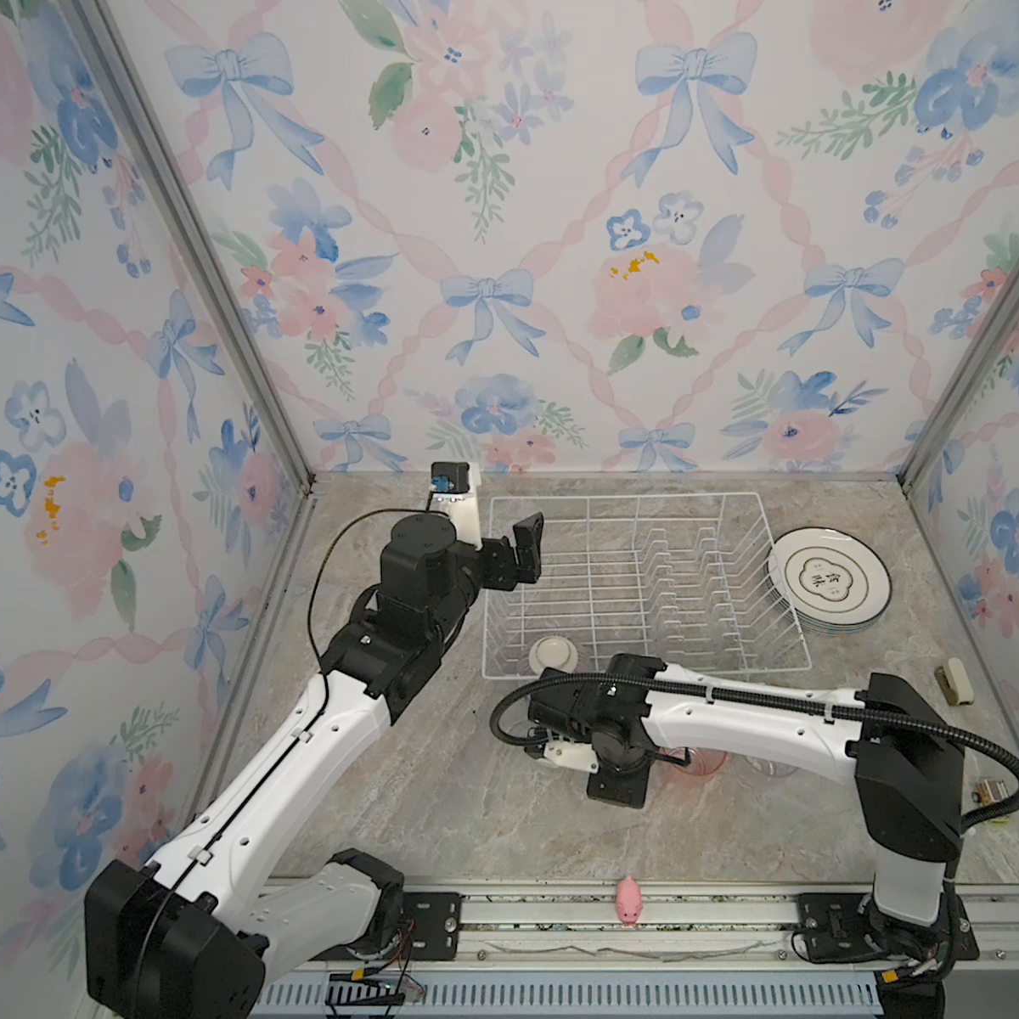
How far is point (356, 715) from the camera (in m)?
0.498
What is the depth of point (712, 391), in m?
1.121
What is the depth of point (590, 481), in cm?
122.3
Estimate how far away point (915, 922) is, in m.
0.623
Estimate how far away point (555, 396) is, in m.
1.135
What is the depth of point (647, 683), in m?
0.577
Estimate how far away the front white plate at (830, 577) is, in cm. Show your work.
Endpoints: (771, 577), (888, 577)
Physical size: about 19.4 cm
Size in the image = 888 - 771 = 117 px
Focal length: about 630 px
Depth = focal length * physical size / size in the image = 630 * 19.4 / 117 = 104.5 cm
